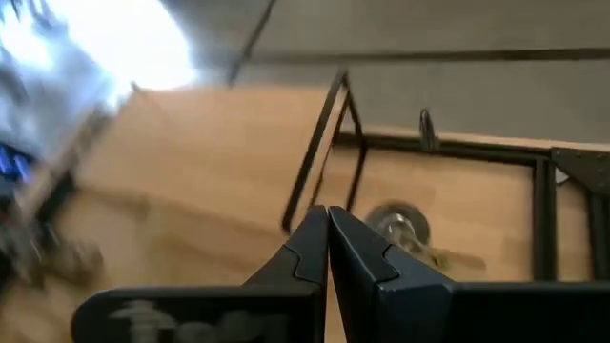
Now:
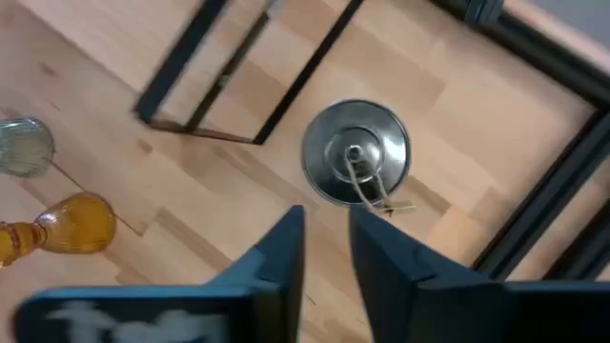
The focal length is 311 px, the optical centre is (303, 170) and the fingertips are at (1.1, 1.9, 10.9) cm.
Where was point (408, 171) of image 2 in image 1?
[430, 238]
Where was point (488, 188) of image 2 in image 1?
[502, 237]
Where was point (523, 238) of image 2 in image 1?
[548, 261]
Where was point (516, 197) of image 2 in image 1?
[526, 236]
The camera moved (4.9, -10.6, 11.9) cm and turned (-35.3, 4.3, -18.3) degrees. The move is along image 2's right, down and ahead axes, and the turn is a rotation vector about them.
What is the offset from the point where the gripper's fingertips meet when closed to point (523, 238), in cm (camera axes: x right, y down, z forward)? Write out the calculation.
Same point in image 1: (548, 261)
Lens distortion: small
Without the rotation = (548, 261) rotated by (35.3, -4.3, 18.3) degrees = (494, 131)
Parallax in y = 131 − 238 = -107 px
Pixels from centre = 131 − 170 = -39 px
Depth = (focal length × move down − pixels from centre × move ahead) / parallax = (311 × (-10.6) − (-39) × 11.9) / (-107) = (-3296.6 − (-464.1)) / (-107) = -2832.5 / (-107) = 26.5 cm
Right of the camera ≈ 19.1 cm
Down from the camera ≈ 5.9 cm
Offset = (right, down, depth) − fingertips = (19.1, 5.9, 26.5) − (1.1, 1.9, 10.9) = (18.0, 4.0, 15.6) cm
Between the fingers? no
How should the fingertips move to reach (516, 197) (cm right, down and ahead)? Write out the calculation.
Same point in image 1: (526, 236)
Lens distortion: small
Without the rotation = (526, 236) rotated by (35.3, -4.3, 18.3) degrees = (492, 105)
Parallax in y = 105 − 197 = -92 px
Pixels from centre = 105 − 170 = -65 px
Depth = (focal length × move down − pixels from centre × move ahead) / parallax = (311 × (-10.6) − (-65) × 11.9) / (-92) = (-3296.6 − (-773.5)) / (-92) = -2523.1 / (-92) = 27.4 cm
Right of the camera ≈ 19.0 cm
Down from the camera ≈ 2.4 cm
Offset = (right, down, depth) − fingertips = (19.0, 2.4, 27.4) − (1.1, 1.9, 10.9) = (17.9, 0.5, 16.5) cm
Between the fingers? no
